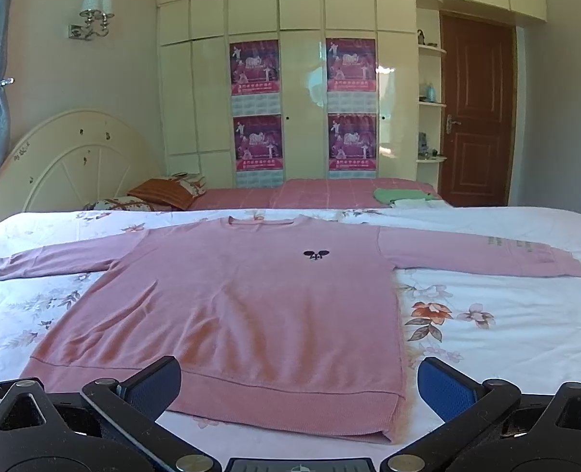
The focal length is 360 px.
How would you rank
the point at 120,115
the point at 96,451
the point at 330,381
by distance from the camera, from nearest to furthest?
the point at 96,451
the point at 330,381
the point at 120,115

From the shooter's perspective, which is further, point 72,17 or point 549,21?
point 549,21

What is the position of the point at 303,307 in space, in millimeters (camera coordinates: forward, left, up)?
(440, -16, -88)

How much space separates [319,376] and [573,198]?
302.1 cm

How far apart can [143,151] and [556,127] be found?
3329 mm

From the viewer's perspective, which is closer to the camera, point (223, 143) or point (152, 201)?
point (152, 201)

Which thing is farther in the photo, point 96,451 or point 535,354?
point 535,354

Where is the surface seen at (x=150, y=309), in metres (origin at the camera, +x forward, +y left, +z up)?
(0.452, 0.188, -0.095)

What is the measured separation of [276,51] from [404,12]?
1.022 meters

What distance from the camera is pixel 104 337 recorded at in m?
0.390

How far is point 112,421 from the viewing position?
66mm

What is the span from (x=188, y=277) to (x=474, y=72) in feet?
10.795

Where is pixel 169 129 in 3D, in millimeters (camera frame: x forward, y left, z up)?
(2690, 961, 868)

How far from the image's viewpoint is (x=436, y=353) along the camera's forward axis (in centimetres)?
33.8

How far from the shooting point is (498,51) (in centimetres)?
265.6

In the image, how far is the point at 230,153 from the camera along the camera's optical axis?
2.751m

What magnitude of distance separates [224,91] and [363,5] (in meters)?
1.253

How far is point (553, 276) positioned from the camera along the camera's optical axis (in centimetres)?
46.6

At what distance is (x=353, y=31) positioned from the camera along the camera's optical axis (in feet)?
7.774

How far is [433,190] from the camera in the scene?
80.17 inches

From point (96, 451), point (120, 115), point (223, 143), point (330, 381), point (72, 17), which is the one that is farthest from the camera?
point (223, 143)

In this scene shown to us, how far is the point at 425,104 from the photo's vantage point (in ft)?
8.638

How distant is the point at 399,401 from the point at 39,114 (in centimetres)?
182.2
